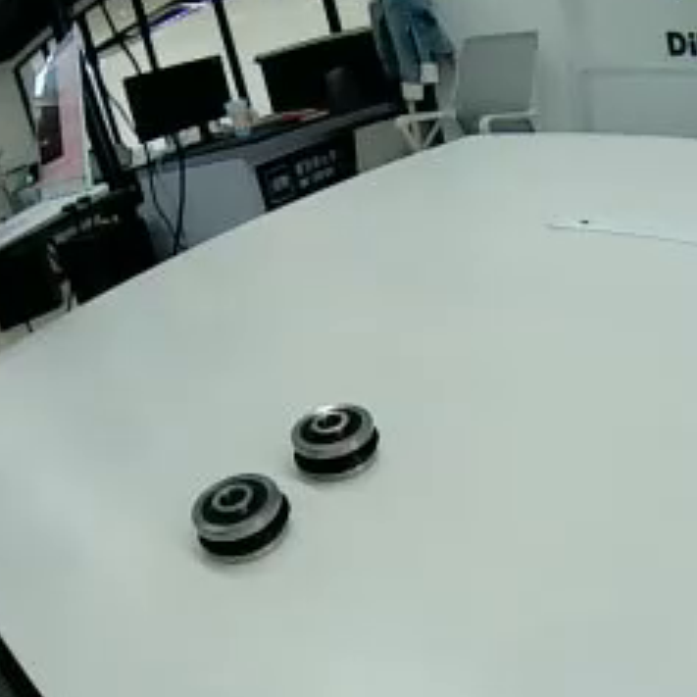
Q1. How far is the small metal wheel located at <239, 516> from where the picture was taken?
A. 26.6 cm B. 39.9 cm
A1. A. 26.6 cm

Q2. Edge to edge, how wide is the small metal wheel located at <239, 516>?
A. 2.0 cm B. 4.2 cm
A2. B. 4.2 cm

